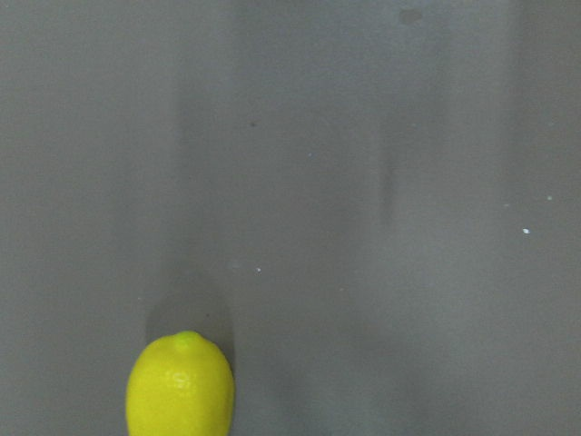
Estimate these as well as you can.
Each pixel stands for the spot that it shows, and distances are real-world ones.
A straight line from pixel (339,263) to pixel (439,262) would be 6.3cm long.
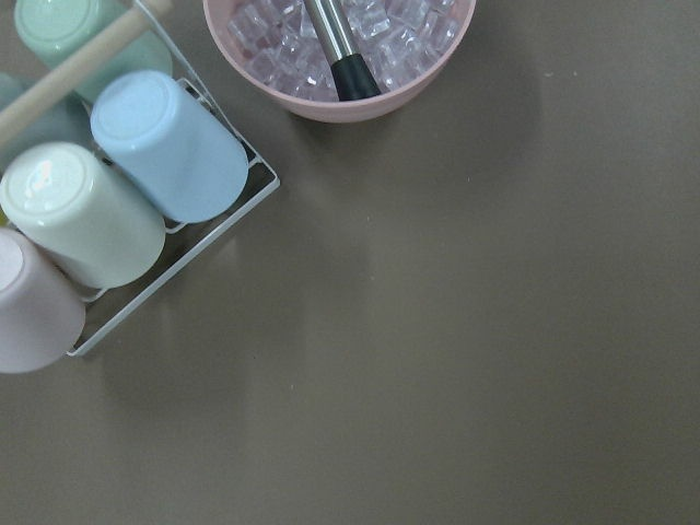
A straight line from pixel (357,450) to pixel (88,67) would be 31.7cm long.
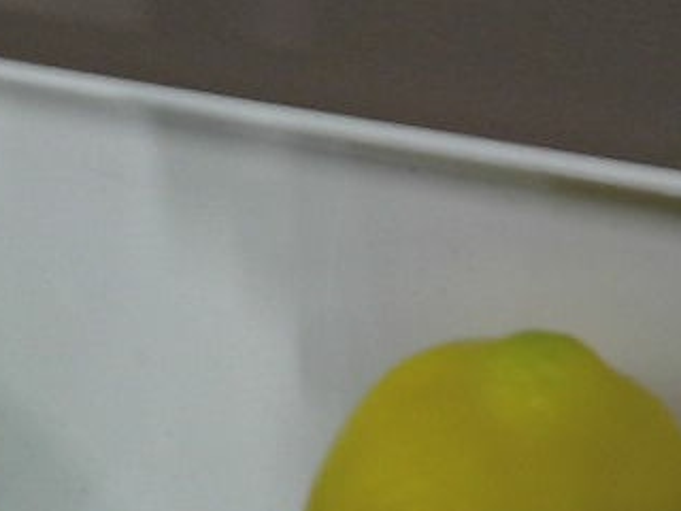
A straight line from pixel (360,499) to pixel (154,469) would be 9.6cm long.
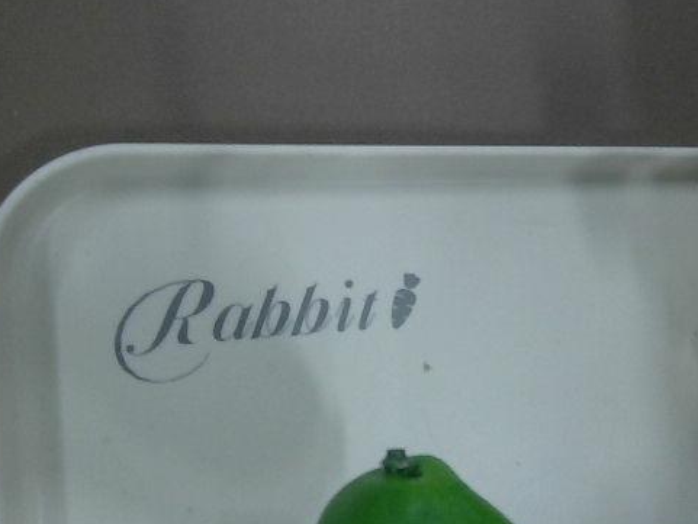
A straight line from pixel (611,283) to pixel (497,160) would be 6.3cm long.
